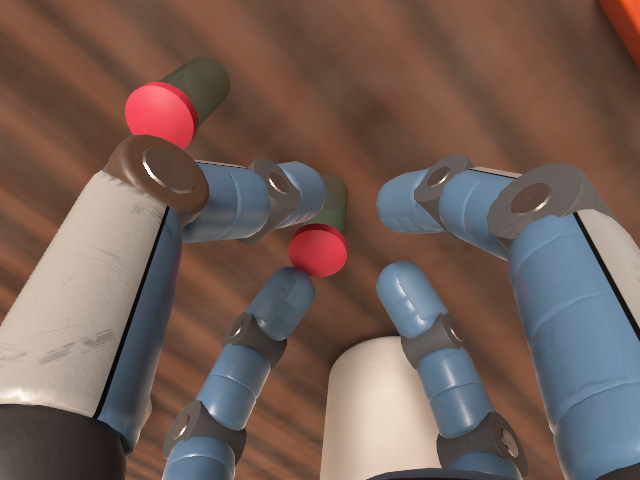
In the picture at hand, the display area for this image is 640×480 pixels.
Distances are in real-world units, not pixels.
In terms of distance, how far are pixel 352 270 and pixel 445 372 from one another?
0.108 m

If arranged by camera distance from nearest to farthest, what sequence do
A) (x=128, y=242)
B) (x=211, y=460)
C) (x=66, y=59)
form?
(x=128, y=242) < (x=211, y=460) < (x=66, y=59)

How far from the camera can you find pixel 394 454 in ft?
0.696

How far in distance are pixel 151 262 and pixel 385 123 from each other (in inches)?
6.02

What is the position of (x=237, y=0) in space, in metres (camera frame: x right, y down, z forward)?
(-0.035, -0.101, 0.178)

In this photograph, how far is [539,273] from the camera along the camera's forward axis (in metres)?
0.075

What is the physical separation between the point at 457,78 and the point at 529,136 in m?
0.045

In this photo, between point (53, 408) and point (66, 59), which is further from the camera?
point (66, 59)

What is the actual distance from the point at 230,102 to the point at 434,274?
14.8 centimetres

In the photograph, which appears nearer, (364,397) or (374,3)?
(374,3)

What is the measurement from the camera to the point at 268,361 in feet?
0.562

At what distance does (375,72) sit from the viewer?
0.189 m

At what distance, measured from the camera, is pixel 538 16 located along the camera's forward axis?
17.1cm

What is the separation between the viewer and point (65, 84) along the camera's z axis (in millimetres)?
206

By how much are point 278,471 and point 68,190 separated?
12.20 inches

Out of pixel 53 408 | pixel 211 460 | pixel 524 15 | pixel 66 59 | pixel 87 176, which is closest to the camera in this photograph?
pixel 53 408

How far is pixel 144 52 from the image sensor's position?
7.62 inches

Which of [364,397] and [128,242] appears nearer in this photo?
[128,242]

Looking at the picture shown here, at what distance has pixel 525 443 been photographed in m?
0.337

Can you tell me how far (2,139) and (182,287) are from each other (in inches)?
4.97

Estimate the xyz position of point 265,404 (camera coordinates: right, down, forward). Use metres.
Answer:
(-0.044, 0.132, 0.340)

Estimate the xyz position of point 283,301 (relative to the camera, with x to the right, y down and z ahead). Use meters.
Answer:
(-0.015, 0.025, 0.175)

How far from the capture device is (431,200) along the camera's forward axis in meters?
0.125
